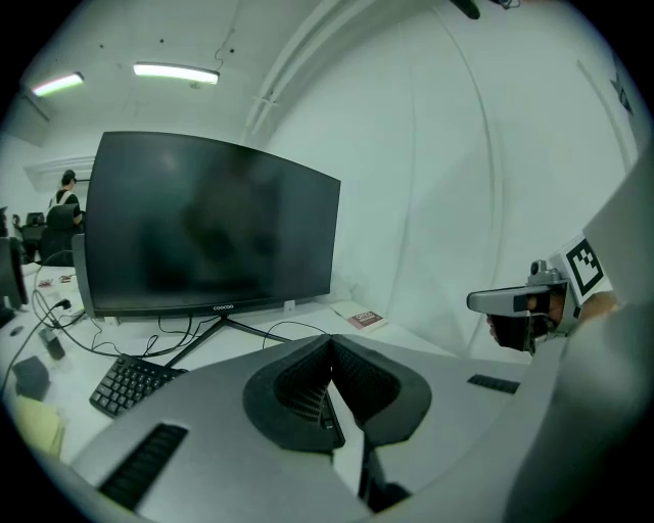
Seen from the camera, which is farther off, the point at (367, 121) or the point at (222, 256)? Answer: The point at (367, 121)
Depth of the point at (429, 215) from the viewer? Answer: About 46.4 centimeters
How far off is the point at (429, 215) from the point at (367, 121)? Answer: About 65.1 centimeters
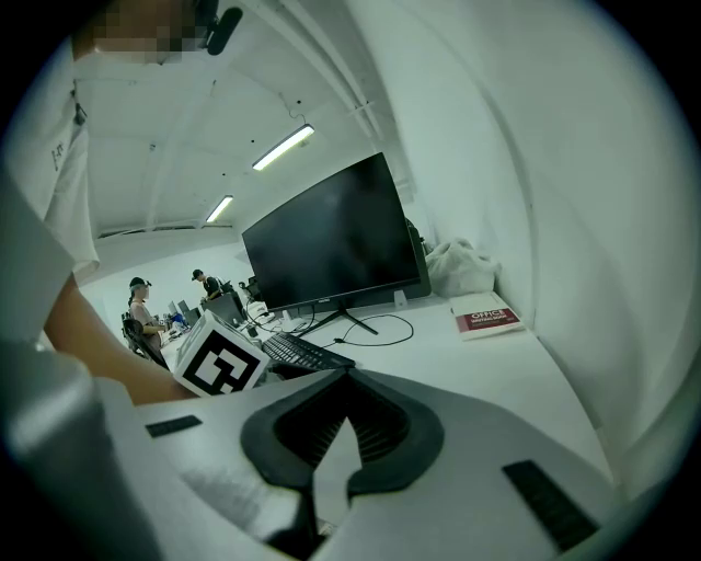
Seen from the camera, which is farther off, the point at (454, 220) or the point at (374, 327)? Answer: The point at (454, 220)
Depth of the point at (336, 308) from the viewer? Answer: About 68.0 centimeters
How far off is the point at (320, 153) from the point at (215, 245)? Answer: About 366.8 centimeters
